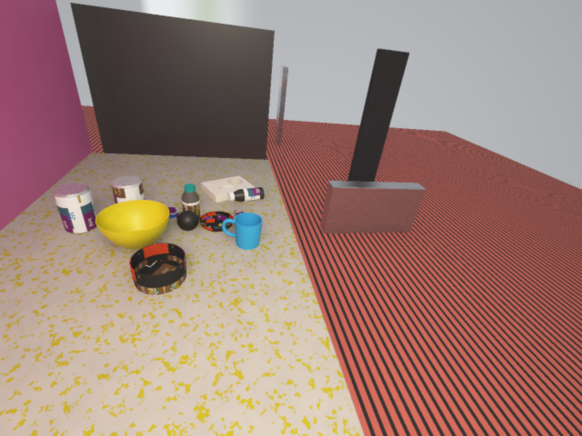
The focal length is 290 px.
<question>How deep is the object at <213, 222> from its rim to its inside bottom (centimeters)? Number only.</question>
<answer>1.2</answer>
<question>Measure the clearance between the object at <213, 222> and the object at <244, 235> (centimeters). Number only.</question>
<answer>3.3</answer>
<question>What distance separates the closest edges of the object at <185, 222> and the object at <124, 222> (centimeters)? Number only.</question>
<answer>2.8</answer>
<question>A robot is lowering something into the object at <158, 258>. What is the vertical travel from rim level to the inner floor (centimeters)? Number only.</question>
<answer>4.7</answer>
